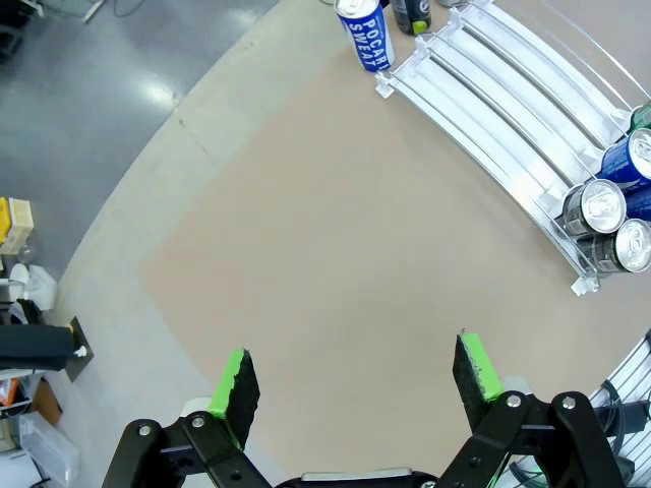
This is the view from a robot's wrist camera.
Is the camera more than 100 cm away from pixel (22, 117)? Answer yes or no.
yes
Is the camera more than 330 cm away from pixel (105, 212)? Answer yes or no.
no
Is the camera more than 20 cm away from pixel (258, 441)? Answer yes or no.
yes
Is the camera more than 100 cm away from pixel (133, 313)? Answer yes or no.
yes
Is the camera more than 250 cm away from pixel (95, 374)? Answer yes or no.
no
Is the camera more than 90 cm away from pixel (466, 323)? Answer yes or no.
no
